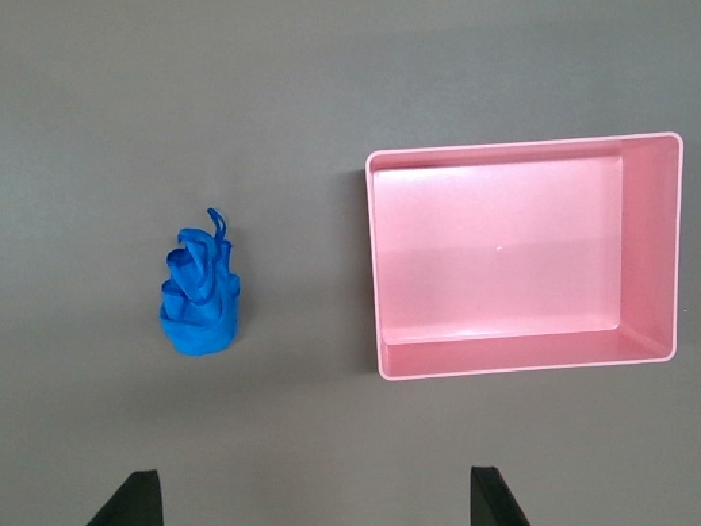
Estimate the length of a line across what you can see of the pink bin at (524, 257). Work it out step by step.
Actual size ≈ 32.9 cm
Opposite edges: (373, 266), (677, 246)
Size in the image = √((677 − 373)² + (266 − 246)²) = 305 px
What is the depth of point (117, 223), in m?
0.63
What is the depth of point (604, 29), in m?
0.59
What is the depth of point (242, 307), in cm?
65.2
